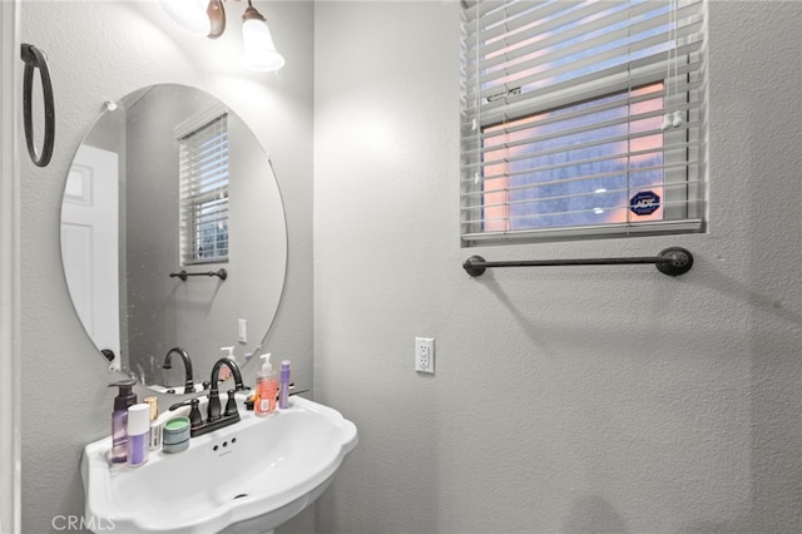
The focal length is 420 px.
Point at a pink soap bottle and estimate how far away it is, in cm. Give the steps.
Location: (266, 389)
Endpoints: (263, 415), (268, 354)
Size in the image = sqrt((268 - 263)**2 + (415 - 354)**2) = 61 px
Real size ~ 18.4 cm
Distance from the camera = focal length * real size / size in the image = 420 * 18.4 / 61 = 126.7 cm
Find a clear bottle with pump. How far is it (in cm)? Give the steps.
Location: (122, 419)
Endpoints: (117, 463), (125, 380)
Size in the image = sqrt((125 - 117)**2 + (463 - 380)**2) = 83 px
Real size ~ 19.5 cm
Distance from the camera = focal length * real size / size in the image = 420 * 19.5 / 83 = 98.7 cm
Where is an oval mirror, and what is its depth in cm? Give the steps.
Location: (172, 235)
Endpoints: (167, 84), (179, 392)
Size in the image = sqrt((179 - 167)**2 + (392 - 84)**2) = 308 px
Real size ~ 87.0 cm
Distance from the camera = focal length * real size / size in the image = 420 * 87.0 / 308 = 118.6 cm
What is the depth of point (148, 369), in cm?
112.5
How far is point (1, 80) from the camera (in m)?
0.483
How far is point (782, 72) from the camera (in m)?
0.867
